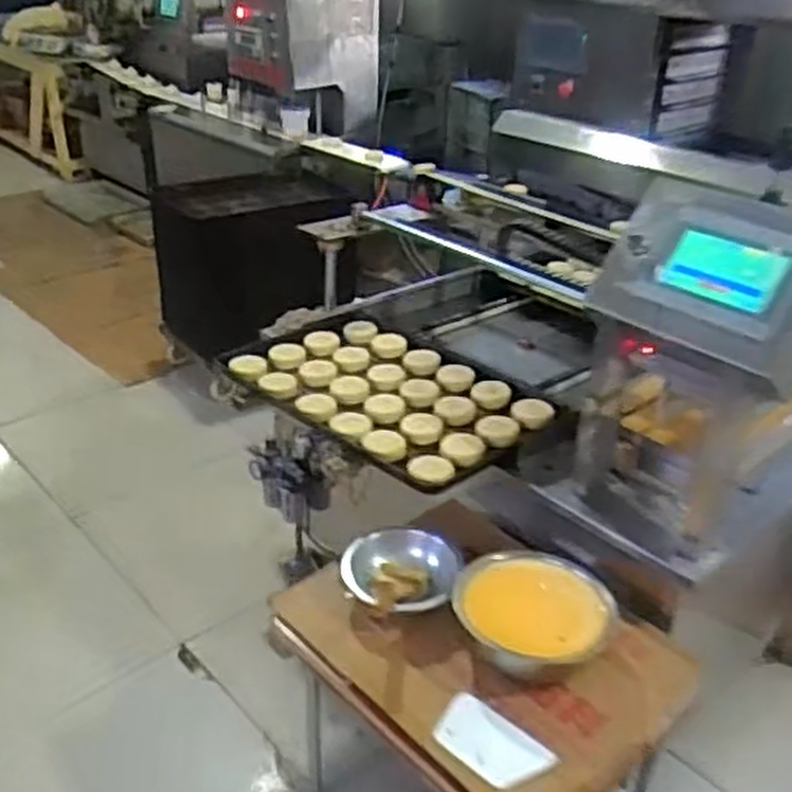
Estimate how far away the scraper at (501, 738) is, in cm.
108.1
